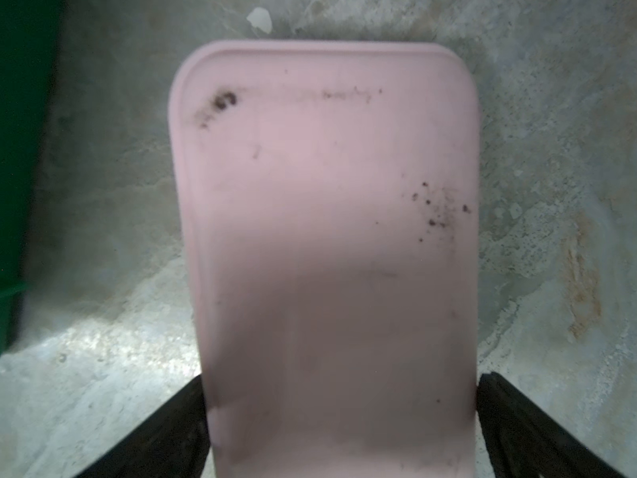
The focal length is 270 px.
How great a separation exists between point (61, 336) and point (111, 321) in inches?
0.74

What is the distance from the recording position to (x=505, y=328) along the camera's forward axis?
0.116 metres

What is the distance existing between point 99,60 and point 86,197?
0.044 metres

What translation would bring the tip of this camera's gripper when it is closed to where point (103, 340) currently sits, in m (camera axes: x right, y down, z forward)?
(-0.091, -0.013, 0.016)

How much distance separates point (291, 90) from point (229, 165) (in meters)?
0.025

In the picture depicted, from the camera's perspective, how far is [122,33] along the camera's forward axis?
9.6 centimetres

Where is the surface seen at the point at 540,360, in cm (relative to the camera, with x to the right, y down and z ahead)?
(10.5, 5.3, 11.9)

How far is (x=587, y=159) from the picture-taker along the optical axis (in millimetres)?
106

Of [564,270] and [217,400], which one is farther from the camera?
[564,270]

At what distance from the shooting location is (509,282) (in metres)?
0.113

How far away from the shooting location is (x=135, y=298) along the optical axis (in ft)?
0.358

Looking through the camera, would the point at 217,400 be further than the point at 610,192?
No

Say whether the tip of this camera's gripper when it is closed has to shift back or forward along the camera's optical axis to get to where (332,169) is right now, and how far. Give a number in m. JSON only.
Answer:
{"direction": "back", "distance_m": 0.020}

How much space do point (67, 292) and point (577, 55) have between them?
0.217m

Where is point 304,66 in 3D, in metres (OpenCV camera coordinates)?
(-0.003, -0.044, 0.073)

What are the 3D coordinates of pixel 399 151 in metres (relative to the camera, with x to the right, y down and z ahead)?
(0.024, -0.024, 0.076)

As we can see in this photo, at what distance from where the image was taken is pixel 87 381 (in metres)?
0.113

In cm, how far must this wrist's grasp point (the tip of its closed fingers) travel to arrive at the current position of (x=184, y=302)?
6.7

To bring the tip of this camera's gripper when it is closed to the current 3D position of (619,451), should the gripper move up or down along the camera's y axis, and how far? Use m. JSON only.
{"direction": "down", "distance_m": 0.055}

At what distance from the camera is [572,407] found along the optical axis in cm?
12.4

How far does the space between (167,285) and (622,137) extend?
0.198 m

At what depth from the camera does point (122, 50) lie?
0.316 feet

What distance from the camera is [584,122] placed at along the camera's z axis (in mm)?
104

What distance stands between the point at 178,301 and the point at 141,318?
0.050 ft

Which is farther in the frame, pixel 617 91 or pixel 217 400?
pixel 617 91
